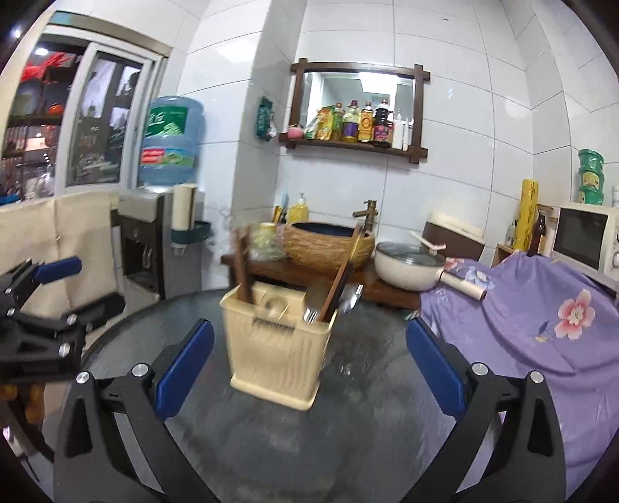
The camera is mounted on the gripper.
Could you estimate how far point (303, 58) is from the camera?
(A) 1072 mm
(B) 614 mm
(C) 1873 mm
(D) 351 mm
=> (A)
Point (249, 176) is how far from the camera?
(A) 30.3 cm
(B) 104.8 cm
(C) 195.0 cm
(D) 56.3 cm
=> (B)
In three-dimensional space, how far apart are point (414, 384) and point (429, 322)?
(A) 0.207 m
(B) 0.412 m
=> (B)
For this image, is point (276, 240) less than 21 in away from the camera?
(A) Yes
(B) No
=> (B)
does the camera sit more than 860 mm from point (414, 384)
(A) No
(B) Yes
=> (A)
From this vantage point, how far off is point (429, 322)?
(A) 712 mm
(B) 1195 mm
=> (A)
